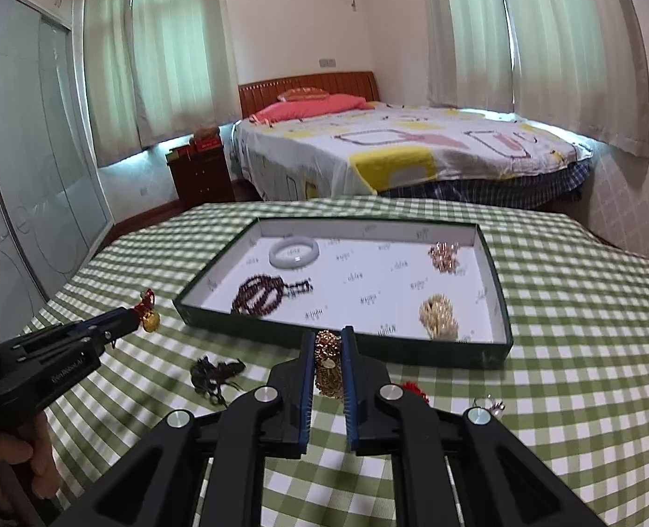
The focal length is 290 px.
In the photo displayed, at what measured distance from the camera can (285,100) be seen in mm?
2050

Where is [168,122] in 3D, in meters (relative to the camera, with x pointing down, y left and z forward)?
(-1.182, 1.297, 1.914)

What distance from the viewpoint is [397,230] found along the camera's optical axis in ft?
1.25

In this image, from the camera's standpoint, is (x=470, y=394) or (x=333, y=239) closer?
(x=470, y=394)

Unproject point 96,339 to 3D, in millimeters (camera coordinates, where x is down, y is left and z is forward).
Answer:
(48, 146, 134)

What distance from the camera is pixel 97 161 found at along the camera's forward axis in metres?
1.80

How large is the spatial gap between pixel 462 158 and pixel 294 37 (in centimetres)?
240.2

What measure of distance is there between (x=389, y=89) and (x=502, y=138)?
6.365ft

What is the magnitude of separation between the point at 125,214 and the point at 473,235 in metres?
2.78

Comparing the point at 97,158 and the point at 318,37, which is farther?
the point at 318,37

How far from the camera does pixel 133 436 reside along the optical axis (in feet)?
0.57

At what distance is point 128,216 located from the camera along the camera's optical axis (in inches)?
86.12

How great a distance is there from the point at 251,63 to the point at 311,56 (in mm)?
592

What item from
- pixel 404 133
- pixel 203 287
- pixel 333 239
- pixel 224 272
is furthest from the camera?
pixel 404 133

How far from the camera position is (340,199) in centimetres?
57.1

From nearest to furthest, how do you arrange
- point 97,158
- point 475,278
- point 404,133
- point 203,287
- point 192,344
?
point 192,344 → point 475,278 → point 203,287 → point 404,133 → point 97,158

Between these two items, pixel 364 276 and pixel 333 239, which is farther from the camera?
pixel 333 239

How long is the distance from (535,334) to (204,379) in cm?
31.4

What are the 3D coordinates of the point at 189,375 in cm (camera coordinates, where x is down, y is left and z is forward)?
(10.7, 12.9, 23.5)

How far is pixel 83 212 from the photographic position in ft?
5.21

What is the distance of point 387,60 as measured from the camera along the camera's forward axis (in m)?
2.20

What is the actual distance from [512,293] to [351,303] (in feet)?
0.61

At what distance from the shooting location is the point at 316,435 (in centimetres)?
18.0
